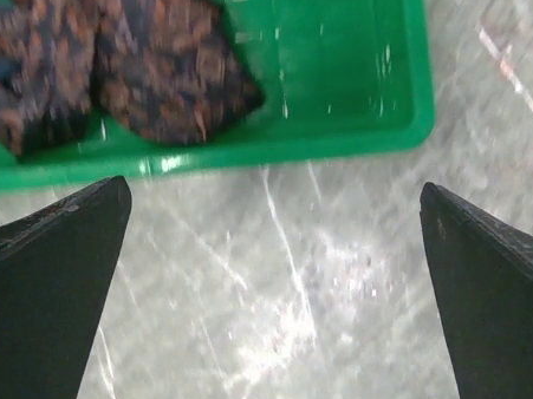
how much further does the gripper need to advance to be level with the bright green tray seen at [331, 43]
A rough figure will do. 16 cm from the fingertips.
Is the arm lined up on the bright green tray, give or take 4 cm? no
